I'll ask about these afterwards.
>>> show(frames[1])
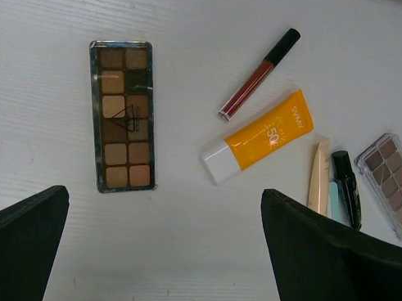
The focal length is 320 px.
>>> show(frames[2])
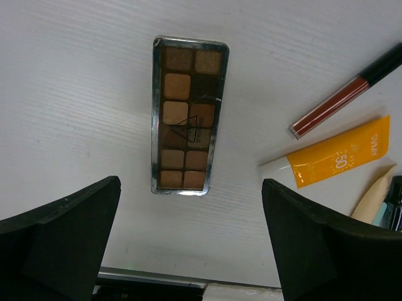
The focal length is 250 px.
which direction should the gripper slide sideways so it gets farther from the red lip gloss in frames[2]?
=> left
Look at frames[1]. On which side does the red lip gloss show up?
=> right
